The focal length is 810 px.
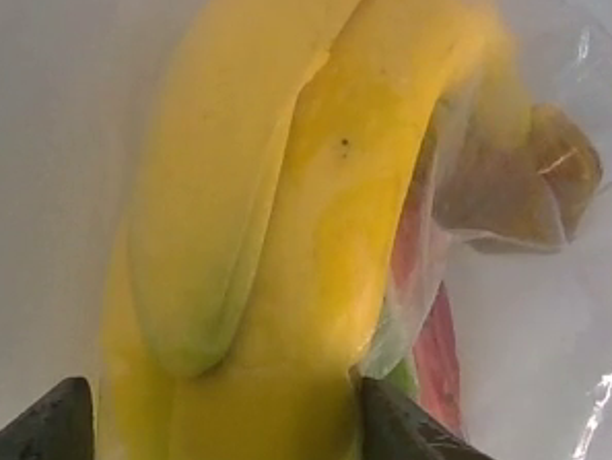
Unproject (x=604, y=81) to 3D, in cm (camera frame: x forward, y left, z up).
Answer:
(34.6, -12.2, 6.0)

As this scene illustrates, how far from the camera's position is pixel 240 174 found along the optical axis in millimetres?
141

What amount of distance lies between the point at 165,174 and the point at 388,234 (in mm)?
42

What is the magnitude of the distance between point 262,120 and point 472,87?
59 millimetres

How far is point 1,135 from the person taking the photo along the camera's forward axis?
0.170 metres

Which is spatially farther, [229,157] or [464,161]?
[464,161]

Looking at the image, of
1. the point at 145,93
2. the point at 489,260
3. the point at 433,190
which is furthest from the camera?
the point at 489,260

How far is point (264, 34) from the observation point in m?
0.151

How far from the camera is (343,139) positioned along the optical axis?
148 millimetres

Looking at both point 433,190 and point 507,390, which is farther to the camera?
point 507,390

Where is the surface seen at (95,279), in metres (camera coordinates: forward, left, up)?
(0.182, 0.049, -0.011)

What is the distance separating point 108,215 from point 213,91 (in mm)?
54

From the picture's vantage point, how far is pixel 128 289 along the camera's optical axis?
0.483 feet

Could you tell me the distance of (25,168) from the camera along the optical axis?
173 millimetres

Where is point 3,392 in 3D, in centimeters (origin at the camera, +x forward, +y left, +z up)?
(16.4, 6.5, -3.5)

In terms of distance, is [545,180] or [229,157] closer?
[229,157]

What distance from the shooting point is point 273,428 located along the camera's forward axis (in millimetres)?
139

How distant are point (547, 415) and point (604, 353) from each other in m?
0.047

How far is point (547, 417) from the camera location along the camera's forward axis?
297mm

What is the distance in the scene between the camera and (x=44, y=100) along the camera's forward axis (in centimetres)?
17.8

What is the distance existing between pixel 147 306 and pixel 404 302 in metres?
0.053

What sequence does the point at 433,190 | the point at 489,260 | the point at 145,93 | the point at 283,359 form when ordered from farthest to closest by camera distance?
1. the point at 489,260
2. the point at 145,93
3. the point at 433,190
4. the point at 283,359

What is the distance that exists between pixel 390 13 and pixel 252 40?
3.0cm
